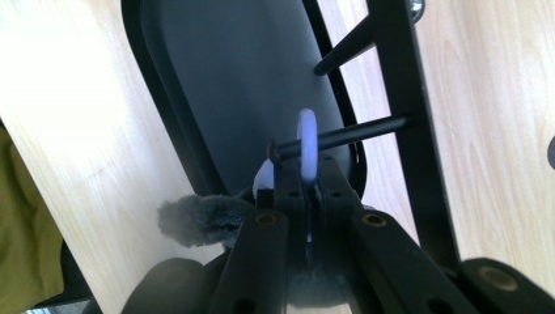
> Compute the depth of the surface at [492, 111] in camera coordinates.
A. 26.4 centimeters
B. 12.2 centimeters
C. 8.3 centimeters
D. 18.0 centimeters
A
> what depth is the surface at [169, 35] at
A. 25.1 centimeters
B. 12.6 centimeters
A
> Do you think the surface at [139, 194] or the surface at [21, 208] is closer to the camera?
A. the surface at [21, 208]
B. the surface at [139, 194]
B
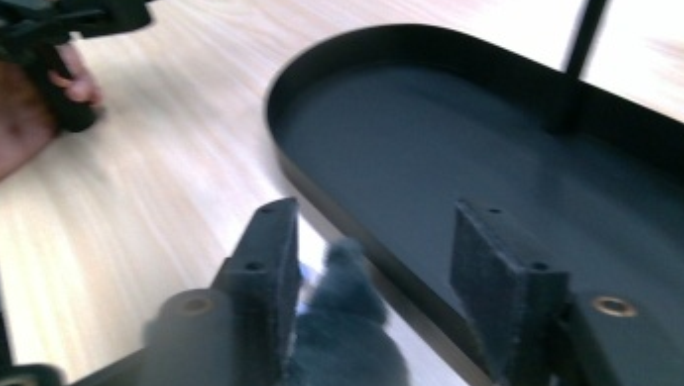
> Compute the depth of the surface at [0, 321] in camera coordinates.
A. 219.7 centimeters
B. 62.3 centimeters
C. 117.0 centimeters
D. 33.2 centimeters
D
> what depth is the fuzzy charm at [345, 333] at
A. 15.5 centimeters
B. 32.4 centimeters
A
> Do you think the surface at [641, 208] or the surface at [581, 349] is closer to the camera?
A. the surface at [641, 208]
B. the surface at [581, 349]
B
